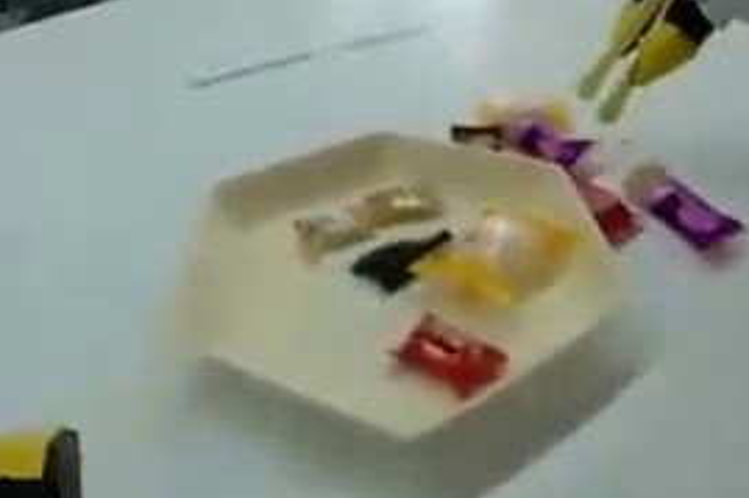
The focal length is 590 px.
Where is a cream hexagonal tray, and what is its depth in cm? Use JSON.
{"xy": [302, 326], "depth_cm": 25.9}
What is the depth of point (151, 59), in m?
0.635
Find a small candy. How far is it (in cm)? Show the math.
Pixel: (444, 354)
Endpoints: (410, 334), (494, 383)
Apparent span = sqrt((494 - 410)^2 + (383 - 334)^2) = 97 px
Real span: about 4.0 cm
Depth = focal length * real span / apparent span = 590 * 4.0 / 97 = 24.3 cm
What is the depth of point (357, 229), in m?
0.313
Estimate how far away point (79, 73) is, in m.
0.609
